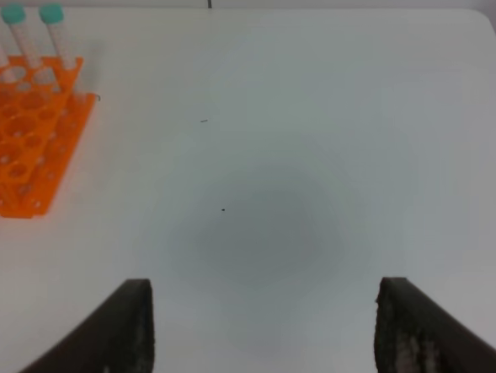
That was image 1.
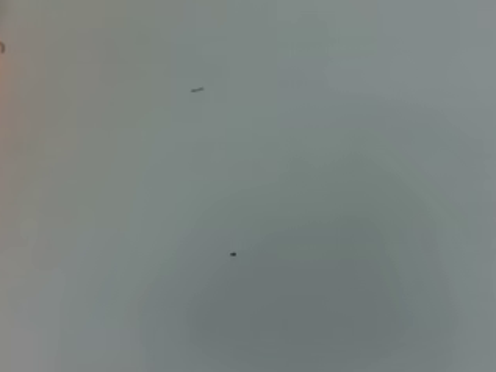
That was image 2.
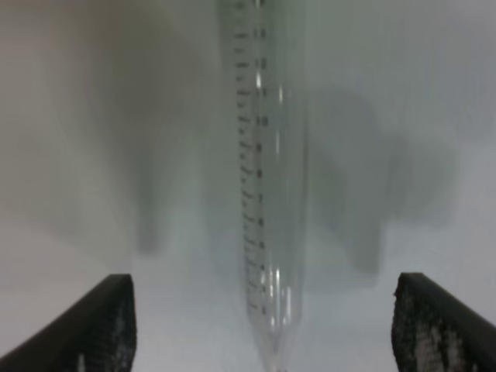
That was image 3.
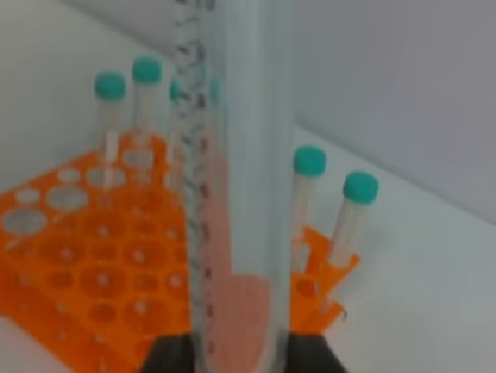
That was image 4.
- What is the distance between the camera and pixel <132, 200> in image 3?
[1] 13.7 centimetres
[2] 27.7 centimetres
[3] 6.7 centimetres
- [1]
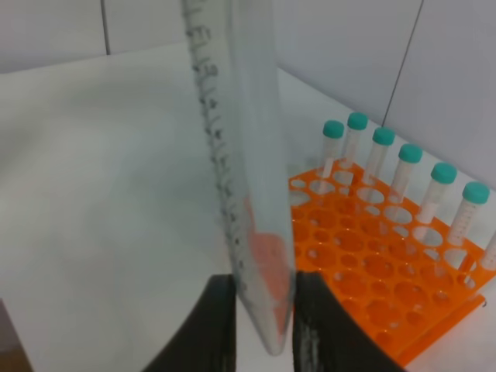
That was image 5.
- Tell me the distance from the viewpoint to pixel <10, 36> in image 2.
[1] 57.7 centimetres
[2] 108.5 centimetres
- [1]
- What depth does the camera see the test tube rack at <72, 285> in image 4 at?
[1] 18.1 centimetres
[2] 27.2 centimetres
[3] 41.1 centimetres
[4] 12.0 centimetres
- [3]
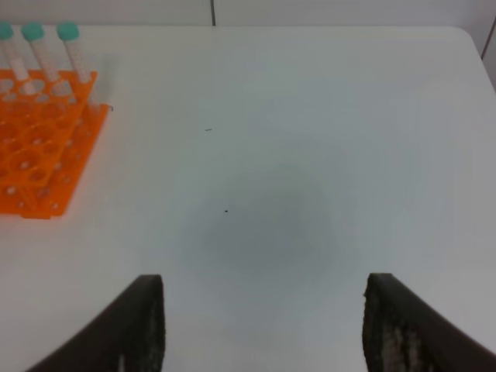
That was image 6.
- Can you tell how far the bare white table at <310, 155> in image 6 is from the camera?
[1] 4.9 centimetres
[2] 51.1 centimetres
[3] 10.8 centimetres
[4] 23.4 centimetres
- [2]
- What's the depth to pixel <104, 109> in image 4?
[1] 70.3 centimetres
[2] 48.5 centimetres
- [2]
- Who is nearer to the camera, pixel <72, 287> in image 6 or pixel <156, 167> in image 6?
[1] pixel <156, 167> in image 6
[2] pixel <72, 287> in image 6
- [2]
